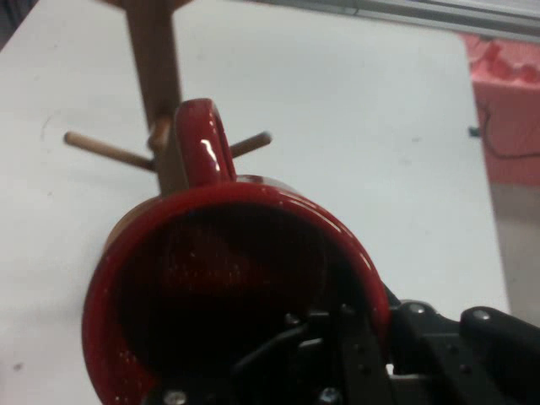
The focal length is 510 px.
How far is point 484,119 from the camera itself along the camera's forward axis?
1.146m

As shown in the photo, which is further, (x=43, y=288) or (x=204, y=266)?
(x=43, y=288)

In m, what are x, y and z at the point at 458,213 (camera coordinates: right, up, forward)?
(0.192, -0.012, 0.523)

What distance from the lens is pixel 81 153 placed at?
53.5cm

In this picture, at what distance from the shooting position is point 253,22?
703 mm

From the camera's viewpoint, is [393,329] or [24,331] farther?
[24,331]

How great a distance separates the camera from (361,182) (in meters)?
0.538

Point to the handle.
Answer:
(205,138)

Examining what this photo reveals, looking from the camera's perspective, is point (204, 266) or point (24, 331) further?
point (24, 331)

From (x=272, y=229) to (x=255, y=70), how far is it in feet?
1.589

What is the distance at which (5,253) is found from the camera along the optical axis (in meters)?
0.458

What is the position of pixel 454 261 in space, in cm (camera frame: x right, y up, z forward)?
(17.5, -5.6, 48.8)

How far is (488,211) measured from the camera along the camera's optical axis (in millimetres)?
529

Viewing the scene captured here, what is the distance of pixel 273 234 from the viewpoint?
189 millimetres

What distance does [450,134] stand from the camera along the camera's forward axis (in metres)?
0.594

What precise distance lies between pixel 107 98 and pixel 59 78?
2.61 inches

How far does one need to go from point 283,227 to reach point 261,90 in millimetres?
453

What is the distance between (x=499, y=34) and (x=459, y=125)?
43.1 centimetres
